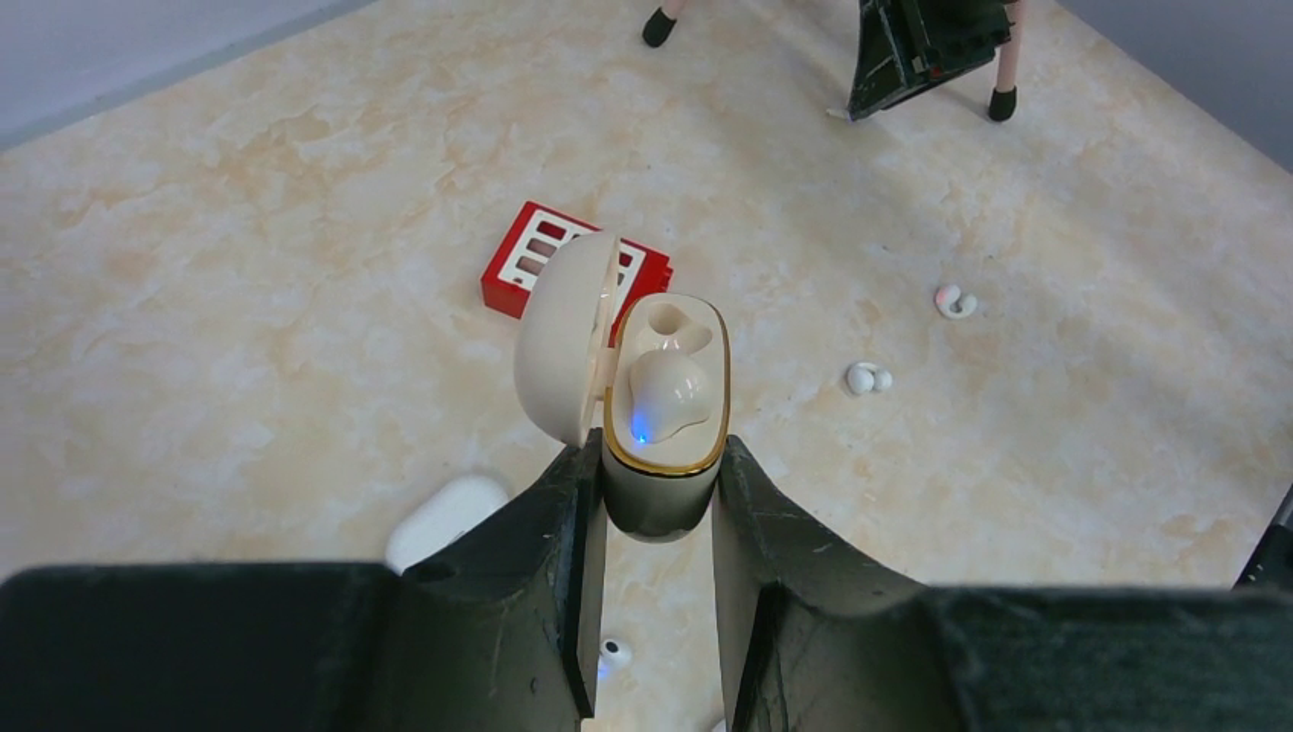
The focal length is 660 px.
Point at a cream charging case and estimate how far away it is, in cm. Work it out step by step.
Pixel: (662, 496)
Edge pixels: (544, 267), (714, 477)
Size in the image = sqrt((714 - 544)**2 + (477 - 267)**2) = 270 px
Actual size ~ 5.0 cm
Distance from the camera = focal length * actual size / size in the image = 660 * 5.0 / 270 = 12.2 cm
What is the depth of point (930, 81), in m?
0.43
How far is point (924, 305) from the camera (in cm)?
46.0
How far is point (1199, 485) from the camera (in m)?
0.43
